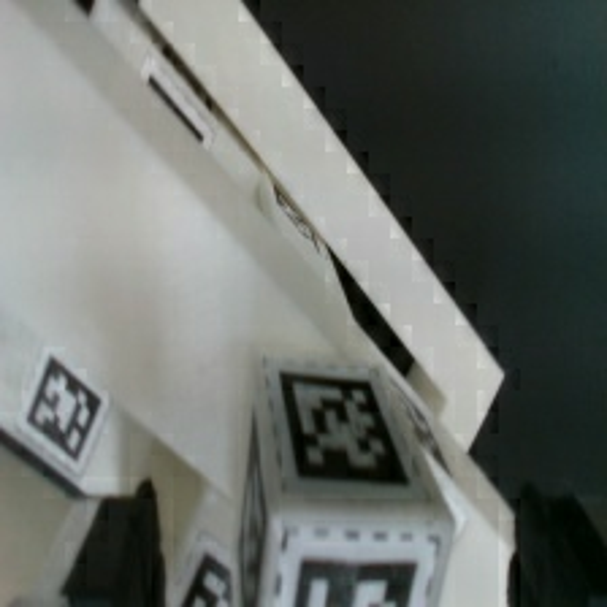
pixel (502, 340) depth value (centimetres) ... 22.5
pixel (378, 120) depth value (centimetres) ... 18.9
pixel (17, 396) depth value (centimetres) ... 15.6
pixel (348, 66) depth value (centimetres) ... 18.2
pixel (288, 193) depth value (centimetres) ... 15.8
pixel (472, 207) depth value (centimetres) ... 20.6
